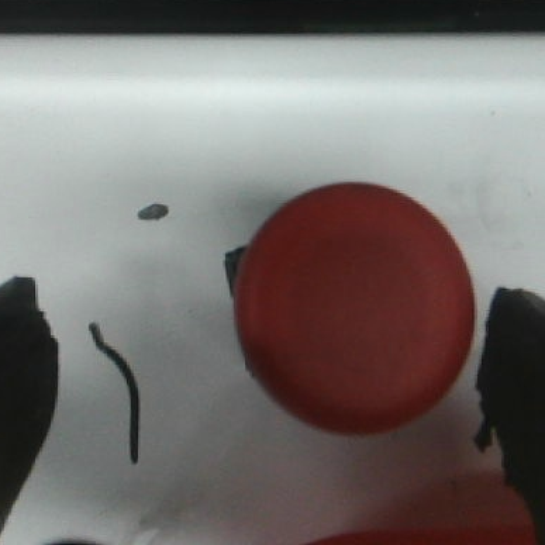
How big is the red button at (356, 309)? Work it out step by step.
True size ~ 4.0 cm
Opposite edges: (267, 220), (442, 395)
Apparent size = sqrt((442 - 267)**2 + (395 - 220)**2) = 247 px
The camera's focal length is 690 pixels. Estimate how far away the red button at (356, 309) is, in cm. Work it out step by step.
Depth = focal length * true size / apparent size = 690 * 4.0 / 247 = 11.2 cm
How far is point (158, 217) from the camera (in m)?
0.18
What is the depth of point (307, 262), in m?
0.11
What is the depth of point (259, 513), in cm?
16.8
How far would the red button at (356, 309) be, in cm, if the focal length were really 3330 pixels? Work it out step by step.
Depth = focal length * true size / apparent size = 3330 * 4.0 / 247 = 53.9 cm
